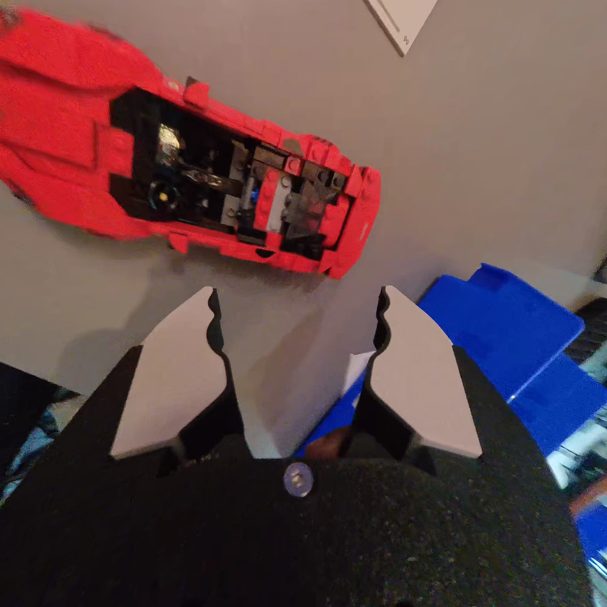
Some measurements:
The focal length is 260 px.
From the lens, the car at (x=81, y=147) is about 9.4 cm away.
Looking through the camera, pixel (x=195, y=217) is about 12.8 cm away.
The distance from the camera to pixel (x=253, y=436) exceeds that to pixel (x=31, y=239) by 12.6 cm.
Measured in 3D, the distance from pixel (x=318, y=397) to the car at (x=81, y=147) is 24.3 cm.
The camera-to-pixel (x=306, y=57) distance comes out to 12.8 cm.
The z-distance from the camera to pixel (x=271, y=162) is 12.2 cm.
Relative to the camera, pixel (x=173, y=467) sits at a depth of 6.1 cm.
